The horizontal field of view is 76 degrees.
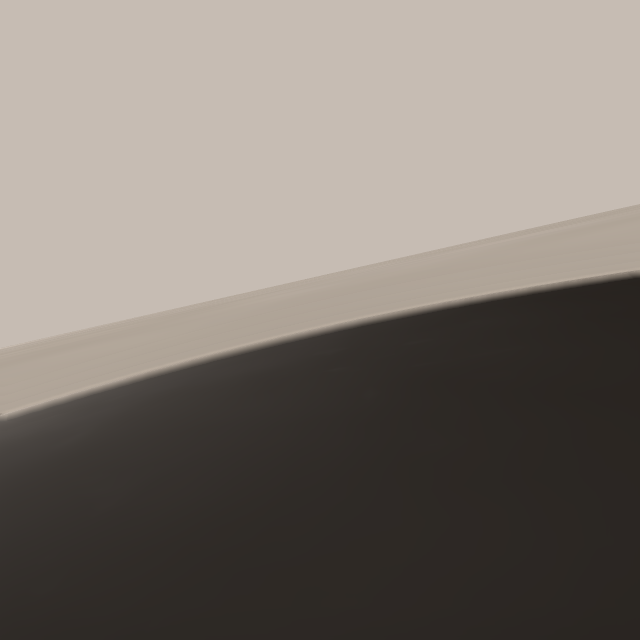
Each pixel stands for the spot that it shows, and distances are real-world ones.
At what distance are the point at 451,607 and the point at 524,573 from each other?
0.026 metres

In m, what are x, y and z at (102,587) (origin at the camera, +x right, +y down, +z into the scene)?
(-0.087, 0.108, 0.165)

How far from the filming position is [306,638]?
0.395 feet

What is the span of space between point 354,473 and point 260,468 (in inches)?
2.43

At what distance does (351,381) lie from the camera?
1.257 ft

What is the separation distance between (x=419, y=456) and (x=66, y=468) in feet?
0.900

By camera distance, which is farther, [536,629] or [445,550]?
[445,550]

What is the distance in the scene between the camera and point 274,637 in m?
0.123

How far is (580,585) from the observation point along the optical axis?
117mm

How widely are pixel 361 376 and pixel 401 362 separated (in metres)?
0.047

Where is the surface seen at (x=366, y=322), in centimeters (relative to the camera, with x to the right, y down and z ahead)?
(8.5, 0.5, 75.4)

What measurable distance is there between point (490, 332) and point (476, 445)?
27.1 cm

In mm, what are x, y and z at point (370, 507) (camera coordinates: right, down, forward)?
(22, 81, 178)

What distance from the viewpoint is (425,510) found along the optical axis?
0.549ft

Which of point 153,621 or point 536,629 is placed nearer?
point 536,629

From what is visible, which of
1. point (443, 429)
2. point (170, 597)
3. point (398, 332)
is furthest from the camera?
point (398, 332)

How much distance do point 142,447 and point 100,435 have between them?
9.4 centimetres

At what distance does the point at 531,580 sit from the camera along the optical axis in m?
0.123

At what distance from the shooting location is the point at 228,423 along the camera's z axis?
0.340 m

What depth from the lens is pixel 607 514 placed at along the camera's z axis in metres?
0.143

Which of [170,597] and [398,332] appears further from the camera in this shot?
[398,332]

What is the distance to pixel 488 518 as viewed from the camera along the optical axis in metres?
0.154

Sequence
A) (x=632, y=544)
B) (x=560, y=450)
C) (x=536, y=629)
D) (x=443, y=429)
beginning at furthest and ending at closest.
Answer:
(x=443, y=429) → (x=560, y=450) → (x=632, y=544) → (x=536, y=629)
